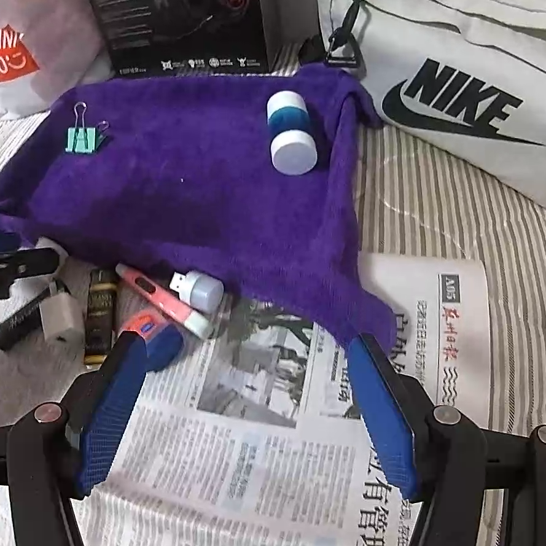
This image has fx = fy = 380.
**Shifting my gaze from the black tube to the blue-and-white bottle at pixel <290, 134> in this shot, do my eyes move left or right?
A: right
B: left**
A

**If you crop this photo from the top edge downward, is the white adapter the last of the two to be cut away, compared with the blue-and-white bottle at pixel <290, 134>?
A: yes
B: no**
A

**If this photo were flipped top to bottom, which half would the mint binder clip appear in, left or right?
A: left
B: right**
A

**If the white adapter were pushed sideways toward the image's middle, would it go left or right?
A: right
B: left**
A

